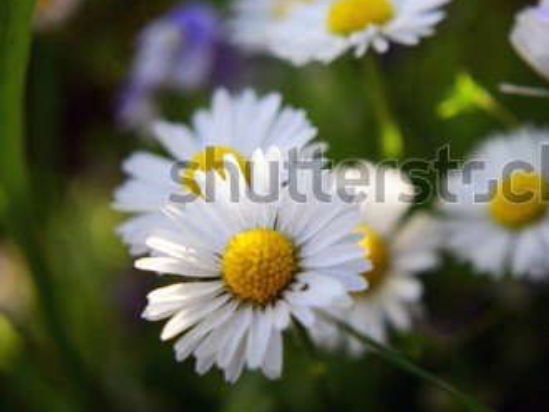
Tell me how wide the daisy flower at pixel (252, 266) is. I need it in centimetres. Return JSON. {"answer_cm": 2.2}
Depth reading at the yellow pollen disc at pixel (259, 264) in centimetres? Return JSON. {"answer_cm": 13.4}
